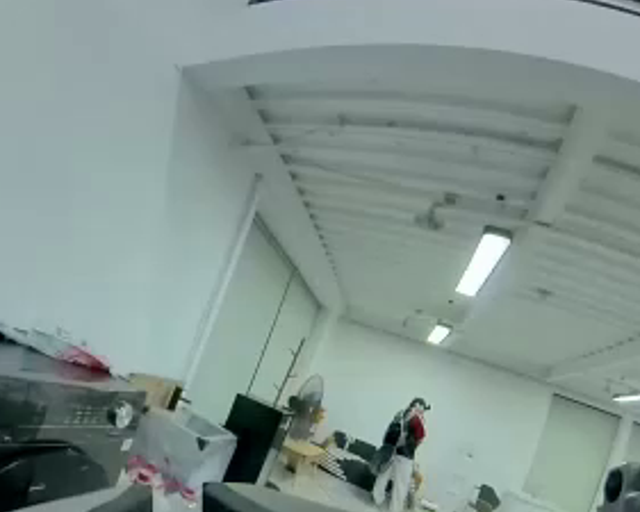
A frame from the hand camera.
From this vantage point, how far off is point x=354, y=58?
Approx. 56.2 in.

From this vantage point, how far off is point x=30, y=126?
Approx. 34.5 in.

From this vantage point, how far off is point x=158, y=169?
Approx. 60.3 in.

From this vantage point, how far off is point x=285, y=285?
Approx. 147.3 in.

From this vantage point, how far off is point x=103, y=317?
Approx. 51.2 in.

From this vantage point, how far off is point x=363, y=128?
Approx. 83.8 in.

